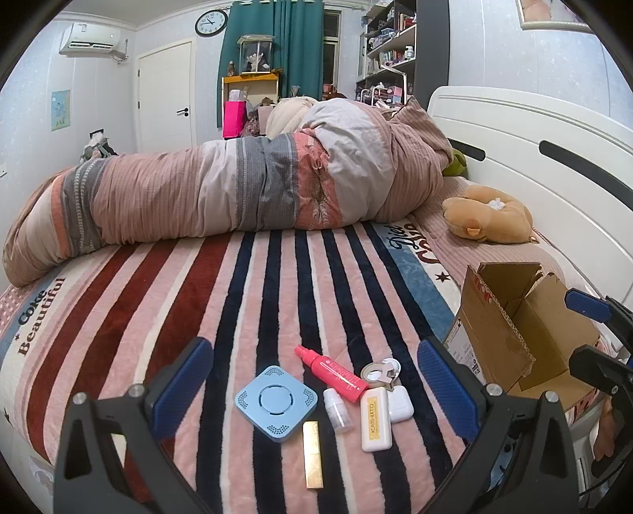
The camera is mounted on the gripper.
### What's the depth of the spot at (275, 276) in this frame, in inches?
19.7 in

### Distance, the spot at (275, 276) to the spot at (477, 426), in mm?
471 mm

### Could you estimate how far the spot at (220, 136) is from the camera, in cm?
251.8 cm

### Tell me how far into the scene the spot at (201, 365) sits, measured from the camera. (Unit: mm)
95 mm

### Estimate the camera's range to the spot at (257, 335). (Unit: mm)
370 mm

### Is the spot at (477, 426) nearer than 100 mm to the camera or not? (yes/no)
Yes

